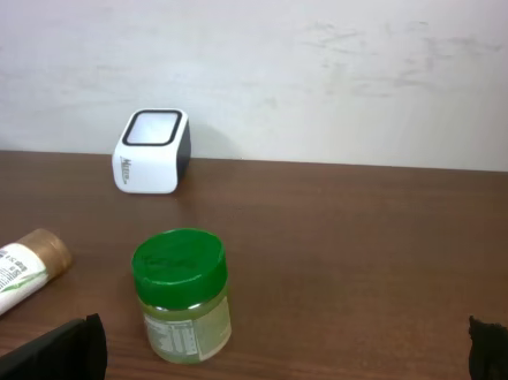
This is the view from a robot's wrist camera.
- To separate the jar from the gripper, is it good advice to move the jar toward the camera image's left?
- Yes.
- If I widen the canvas only on the side opposite where the jar lies relative to the gripper, do I extend the right or left edge?
- Right.
